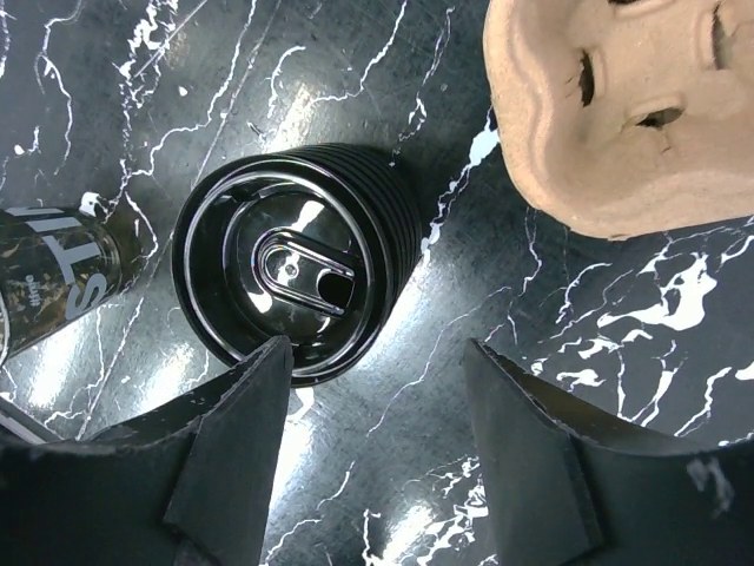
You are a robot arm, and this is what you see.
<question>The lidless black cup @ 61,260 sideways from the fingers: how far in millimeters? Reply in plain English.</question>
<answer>The left/right gap between the gripper fingers and the lidless black cup @ 61,260 measures 166mm left.</answer>
